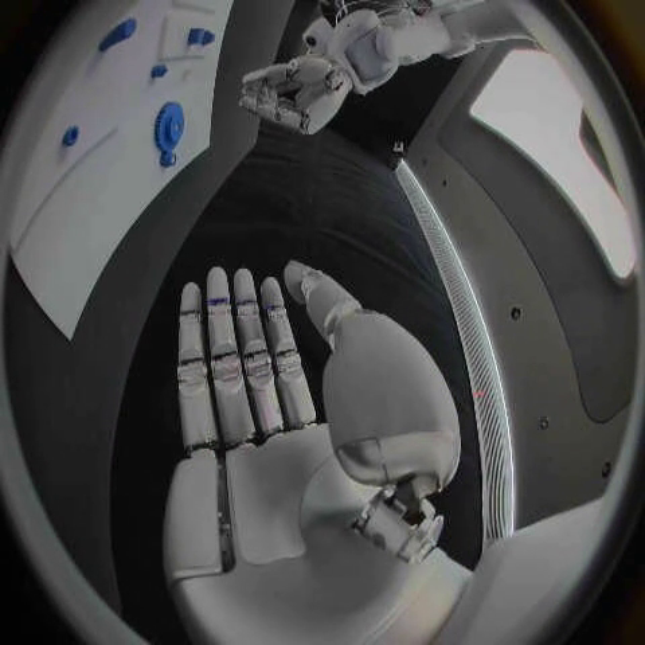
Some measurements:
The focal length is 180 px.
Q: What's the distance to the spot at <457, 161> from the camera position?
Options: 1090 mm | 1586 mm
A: 1586 mm
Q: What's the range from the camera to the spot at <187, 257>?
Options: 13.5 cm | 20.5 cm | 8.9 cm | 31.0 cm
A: 31.0 cm
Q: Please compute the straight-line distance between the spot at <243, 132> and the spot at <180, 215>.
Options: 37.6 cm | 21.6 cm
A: 37.6 cm
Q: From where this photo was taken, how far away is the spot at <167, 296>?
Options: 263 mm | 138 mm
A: 263 mm
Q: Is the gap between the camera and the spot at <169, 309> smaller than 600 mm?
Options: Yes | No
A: Yes
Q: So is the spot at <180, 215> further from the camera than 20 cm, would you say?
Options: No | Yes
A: Yes
